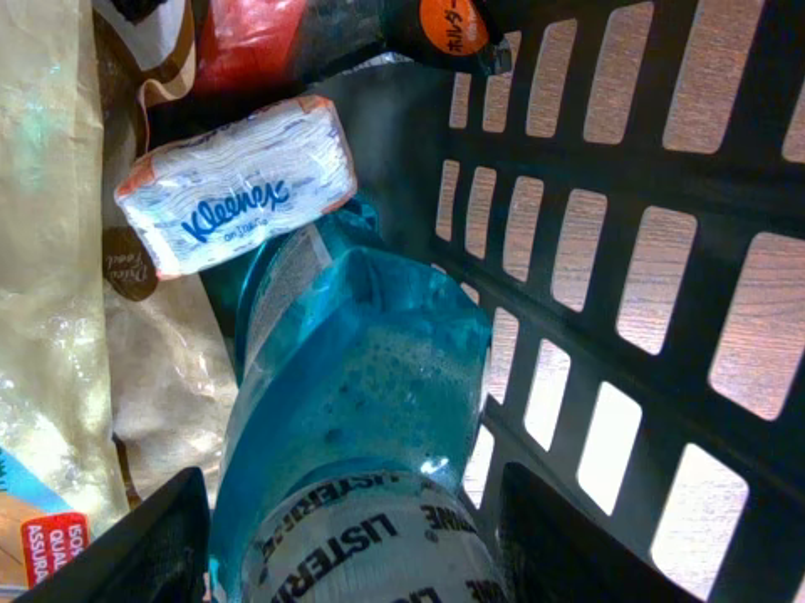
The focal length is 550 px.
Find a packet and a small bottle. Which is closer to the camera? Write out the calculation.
Packet: at (227, 186), depth ≈ 13.8 cm
Small bottle: at (342, 525), depth ≈ 7.3 cm
Compare the depths: 7.3 < 13.8
Answer: small bottle
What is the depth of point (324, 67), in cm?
16.3
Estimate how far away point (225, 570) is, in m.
0.088
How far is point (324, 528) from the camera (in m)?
0.073
